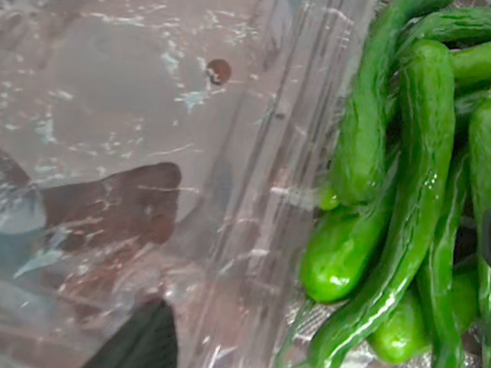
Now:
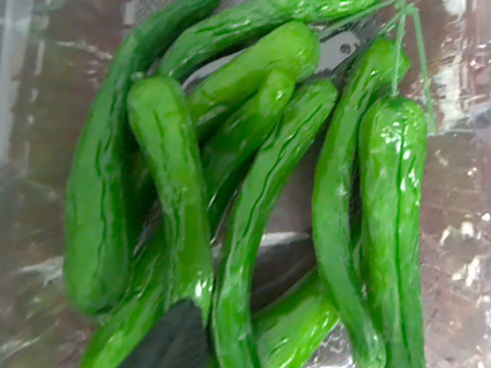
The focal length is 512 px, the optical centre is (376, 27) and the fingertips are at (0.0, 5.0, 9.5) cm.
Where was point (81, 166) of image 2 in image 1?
[362, 85]
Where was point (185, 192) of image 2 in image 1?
[444, 139]
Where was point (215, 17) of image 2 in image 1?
[457, 13]
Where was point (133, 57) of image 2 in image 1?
[397, 20]
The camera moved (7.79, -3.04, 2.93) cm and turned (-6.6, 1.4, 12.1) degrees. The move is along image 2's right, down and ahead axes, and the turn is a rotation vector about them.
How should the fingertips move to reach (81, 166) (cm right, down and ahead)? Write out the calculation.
Same point in image 1: (362, 85)
Lens distortion: small
Corrected for the turn = (362, 85) rotated by (6.6, -1.4, -12.1) degrees = (356, 29)
Parallax in x = 356 - 81 = 275 px
Pixels from centre = 356 - 376 = -20 px
Depth = (focal length * move right - pixels from centre * move ahead) / parallax = (512 * 7.79 - (-20) * 2.93) / 275 = (3988.48 - (-58.6)) / 275 = 4047.08 / 275 = 14.7 cm
Right of the camera: about -8.5 cm
Down from the camera: about 3.8 cm
From the fingertips = (right, down, depth) - fingertips = (-8.5, 3.8, 14.7) - (0.0, 5.0, 9.5) = (-8.5, -1.2, 5.2) cm
Would closing now pinch that exact spot? no
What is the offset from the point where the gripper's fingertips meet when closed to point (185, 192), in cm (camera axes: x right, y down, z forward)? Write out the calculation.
Same point in image 1: (444, 139)
Lens distortion: small
Corrected for the turn = (444, 139) rotated by (6.6, -1.4, -12.1) degrees = (446, 64)
Parallax in x = 446 - 185 = 261 px
Pixels from centre = 446 - 376 = 70 px
Depth = (focal length * move right - pixels from centre * move ahead) / parallax = (512 * 7.79 - 70 * 2.93) / 261 = (3988.48 - 205.1) / 261 = 3783.38 / 261 = 14.5 cm
Right of the camera: about -5.4 cm
Down from the camera: about 4.4 cm
From the fingertips = (right, down, depth) - fingertips = (-5.4, 4.4, 14.5) - (0.0, 5.0, 9.5) = (-5.4, -0.6, 5.0) cm
Would closing now pinch that exact spot? no
